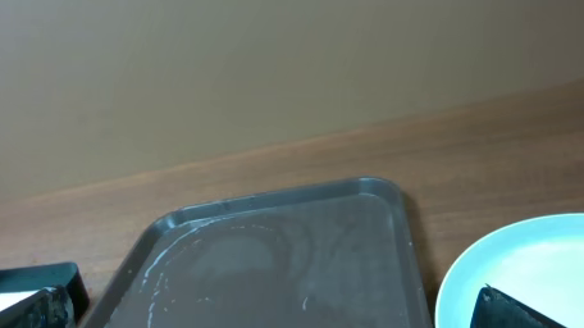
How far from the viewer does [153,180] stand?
66.0 centimetres

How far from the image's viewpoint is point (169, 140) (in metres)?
0.666

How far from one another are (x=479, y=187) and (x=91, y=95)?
1.854 feet

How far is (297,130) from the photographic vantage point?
0.633 meters

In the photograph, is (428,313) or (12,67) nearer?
(428,313)

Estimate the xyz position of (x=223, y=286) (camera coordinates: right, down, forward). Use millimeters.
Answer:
(-64, 114, 387)

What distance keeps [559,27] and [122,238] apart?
0.609m

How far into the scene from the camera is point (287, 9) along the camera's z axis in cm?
54.7

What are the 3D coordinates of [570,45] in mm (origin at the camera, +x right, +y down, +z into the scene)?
(351, -150, 533)

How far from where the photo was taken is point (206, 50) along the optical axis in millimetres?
585

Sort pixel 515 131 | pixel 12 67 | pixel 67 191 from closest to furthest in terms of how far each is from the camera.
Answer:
1. pixel 515 131
2. pixel 12 67
3. pixel 67 191

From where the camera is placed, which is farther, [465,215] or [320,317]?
[465,215]

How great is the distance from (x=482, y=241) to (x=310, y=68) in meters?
0.355

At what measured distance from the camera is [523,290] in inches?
11.44

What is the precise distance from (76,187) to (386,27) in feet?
1.910

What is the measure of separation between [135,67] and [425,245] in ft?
1.570

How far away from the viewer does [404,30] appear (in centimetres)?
54.5

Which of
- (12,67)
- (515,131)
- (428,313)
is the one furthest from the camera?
(12,67)

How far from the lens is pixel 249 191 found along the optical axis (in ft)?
1.763

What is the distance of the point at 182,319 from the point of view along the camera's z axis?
1.189ft

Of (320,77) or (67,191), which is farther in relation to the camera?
(67,191)

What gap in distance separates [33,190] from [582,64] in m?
0.895

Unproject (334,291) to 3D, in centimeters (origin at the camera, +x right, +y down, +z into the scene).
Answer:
(3.5, 10.5, 34.6)
